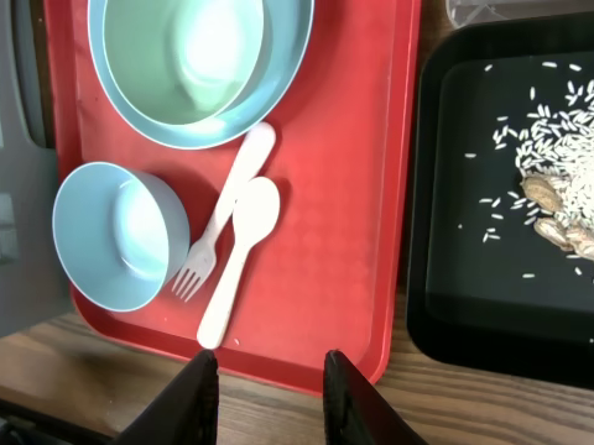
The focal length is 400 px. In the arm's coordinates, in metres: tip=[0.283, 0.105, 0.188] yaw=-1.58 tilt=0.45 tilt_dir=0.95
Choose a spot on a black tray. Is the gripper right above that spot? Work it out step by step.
Black tray: at (561, 329)
Going straight down, the gripper lands at: (376, 225)
Error right in the image ≈ 0.113 m
Error up in the image ≈ -0.056 m
Image right, in the arm's axes = (cos(yaw), sin(yaw)) = (cos(-1.58), sin(-1.58)) = (-0.009, -1.000)
Image up, in the arm's axes = (-sin(yaw), cos(yaw)) = (1.000, -0.009)
Move = error right × image right + error up × image up = 0.113 × (-0.009, -1.000) + (-0.056) × (1.000, -0.009) = (-0.057, -0.112) m
Goal = tip + move = (0.283, 0.105) + (-0.057, -0.112) = (0.226, -0.007) m
Length of the move = √((-0.057)² + (-0.112)²) = 0.126 m
Lined up (within 0.02 m)? 0.126 ≥ 0.02, so no
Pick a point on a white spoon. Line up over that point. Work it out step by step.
White spoon: at (255, 215)
Going straight down, the gripper lands at: (376, 225)
Error right in the image ≈ -0.086 m
Error up in the image ≈ 0.002 m
Image right, in the arm's axes = (cos(yaw), sin(yaw)) = (cos(-1.58), sin(-1.58)) = (-0.009, -1.000)
Image up, in the arm's axes = (-sin(yaw), cos(yaw)) = (1.000, -0.009)
Move = error right × image right + error up × image up = -0.086 × (-0.009, -1.000) + 0.002 × (1.000, -0.009) = (0.003, 0.086) m
Goal = tip + move = (0.283, 0.105) + (0.003, 0.086) = (0.286, 0.191) m
Length of the move = √(0.003² + 0.086²) = 0.086 m
Lined up already (within 0.02 m)? 0.086 ≥ 0.02, so no
